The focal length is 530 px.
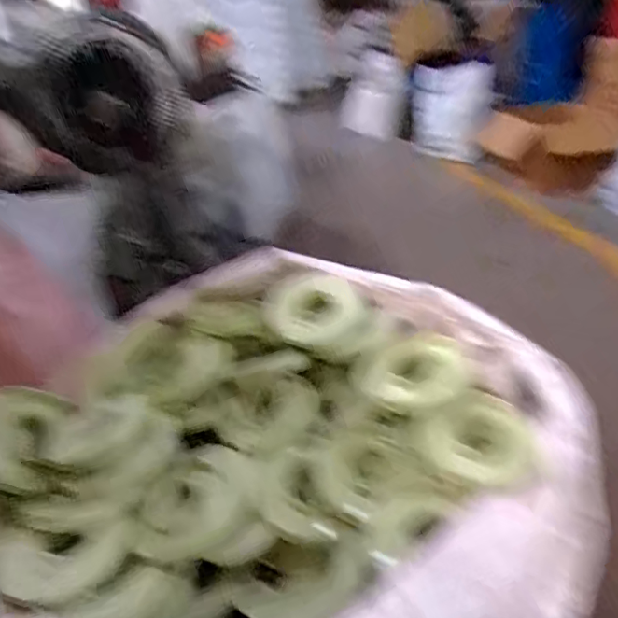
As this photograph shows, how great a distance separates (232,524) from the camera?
61.3 cm

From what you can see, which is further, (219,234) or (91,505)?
(219,234)

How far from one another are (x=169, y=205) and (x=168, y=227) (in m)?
0.103

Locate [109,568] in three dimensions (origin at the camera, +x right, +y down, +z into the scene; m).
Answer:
(-0.224, 0.292, 0.591)

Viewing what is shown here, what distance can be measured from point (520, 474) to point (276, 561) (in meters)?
0.289

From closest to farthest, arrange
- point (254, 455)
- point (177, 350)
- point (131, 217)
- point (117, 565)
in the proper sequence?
1. point (117, 565)
2. point (254, 455)
3. point (177, 350)
4. point (131, 217)

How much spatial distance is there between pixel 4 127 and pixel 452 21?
1983 millimetres

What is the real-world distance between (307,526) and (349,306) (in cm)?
29.9

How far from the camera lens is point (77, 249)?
67.69 inches

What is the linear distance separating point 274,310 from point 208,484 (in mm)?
260

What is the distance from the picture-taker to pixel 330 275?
0.765 metres

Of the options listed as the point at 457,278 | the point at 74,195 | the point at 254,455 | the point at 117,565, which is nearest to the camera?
the point at 117,565

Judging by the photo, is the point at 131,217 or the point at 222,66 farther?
the point at 222,66

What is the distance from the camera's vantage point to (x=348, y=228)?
2075 mm

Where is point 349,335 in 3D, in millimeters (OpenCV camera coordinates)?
(57, 37, 735)

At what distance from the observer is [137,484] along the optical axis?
0.632 m

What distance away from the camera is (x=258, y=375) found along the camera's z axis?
2.411ft

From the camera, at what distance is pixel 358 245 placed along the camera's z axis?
208.4 cm

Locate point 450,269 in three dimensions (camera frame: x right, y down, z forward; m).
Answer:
(0.577, -0.162, 2.147)

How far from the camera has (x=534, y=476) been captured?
1.819 feet

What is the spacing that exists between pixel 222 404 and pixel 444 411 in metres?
0.298

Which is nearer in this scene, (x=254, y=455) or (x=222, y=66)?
(x=254, y=455)

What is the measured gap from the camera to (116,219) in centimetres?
163.9
